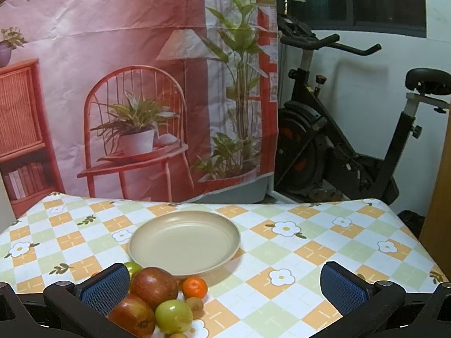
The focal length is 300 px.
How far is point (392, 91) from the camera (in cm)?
121.6
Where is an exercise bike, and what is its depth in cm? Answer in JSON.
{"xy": [318, 164], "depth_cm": 141.5}
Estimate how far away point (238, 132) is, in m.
1.326
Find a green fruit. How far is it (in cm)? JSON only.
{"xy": [173, 316], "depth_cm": 33.2}
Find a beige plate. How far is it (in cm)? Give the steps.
Pixel: (191, 243)
Endpoints: (129, 244), (238, 244)
Size in pixels = 238 - 129 = 109 px
True size ≈ 19.2 cm
Depth = focal length · true size / size in pixels = 300 · 19.2 / 109 = 52.8 cm
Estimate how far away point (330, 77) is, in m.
1.499
